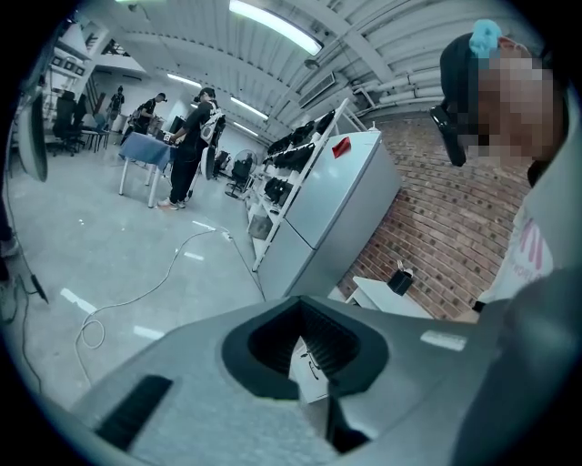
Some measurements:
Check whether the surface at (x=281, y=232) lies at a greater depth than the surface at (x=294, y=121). No
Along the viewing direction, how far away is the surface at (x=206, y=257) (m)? 1.20 m
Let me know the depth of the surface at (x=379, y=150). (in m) 0.72 m
